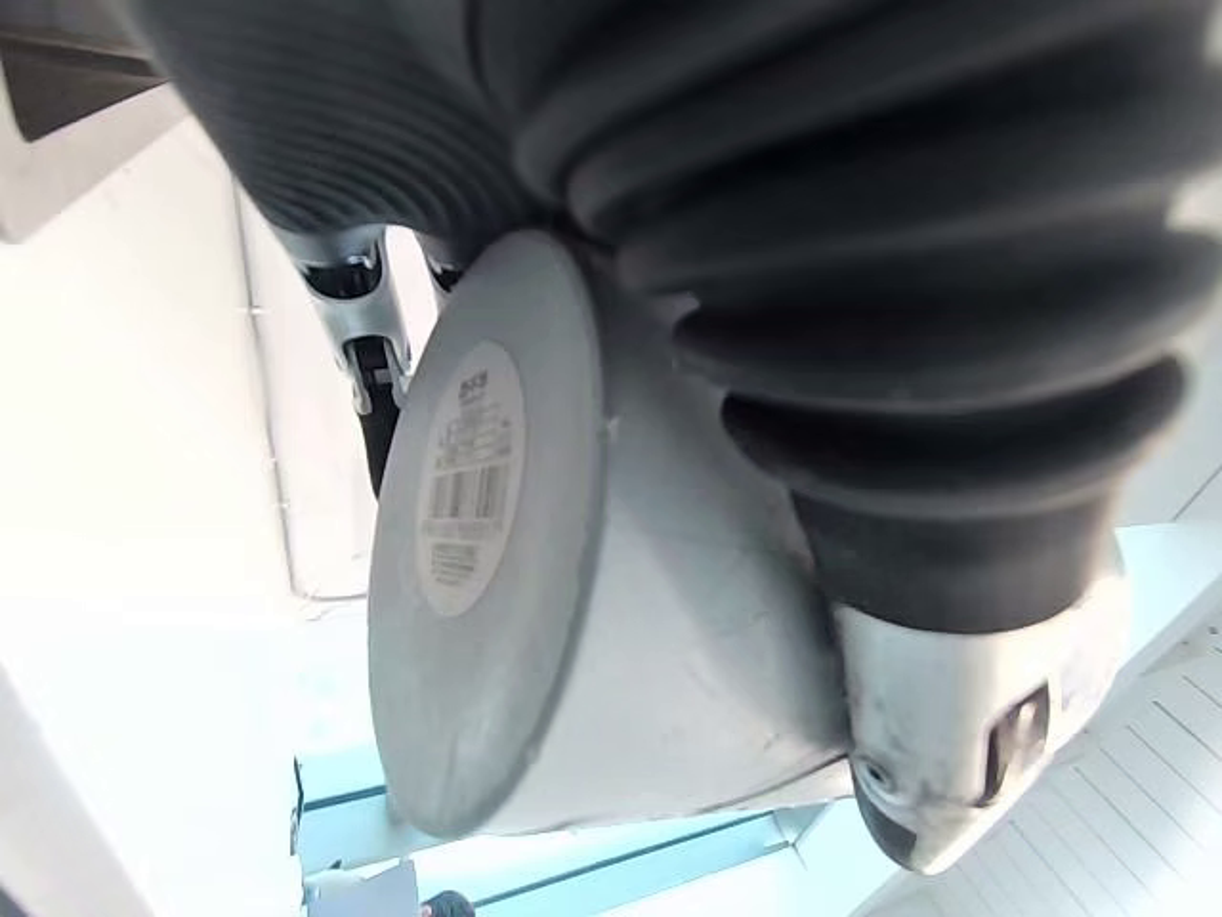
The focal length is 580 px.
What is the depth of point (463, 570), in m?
0.085
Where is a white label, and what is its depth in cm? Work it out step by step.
Pixel: (478, 434)
Opposite edges: (449, 616), (492, 344)
Size in the image = sqrt((492 - 449)^2 + (616 - 344)^2) = 275 px
Actual size: about 4.1 cm
Depth = focal length * actual size / size in the image = 580 * 4.1 / 275 = 8.6 cm
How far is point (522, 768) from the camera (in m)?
0.070
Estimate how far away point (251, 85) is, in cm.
6.7
